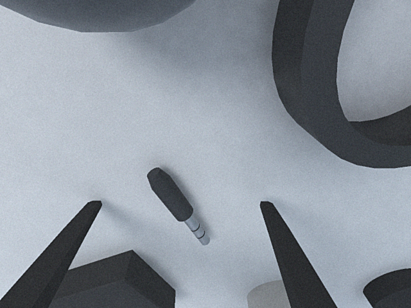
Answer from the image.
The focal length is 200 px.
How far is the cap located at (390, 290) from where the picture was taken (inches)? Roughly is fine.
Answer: 7 inches
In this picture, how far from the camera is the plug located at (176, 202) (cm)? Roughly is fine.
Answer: 10 centimeters
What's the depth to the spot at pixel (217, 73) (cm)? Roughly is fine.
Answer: 8 centimeters
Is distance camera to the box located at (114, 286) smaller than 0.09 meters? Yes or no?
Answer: no
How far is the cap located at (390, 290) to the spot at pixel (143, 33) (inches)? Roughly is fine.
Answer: 10 inches
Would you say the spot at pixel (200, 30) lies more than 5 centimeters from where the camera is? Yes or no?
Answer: yes
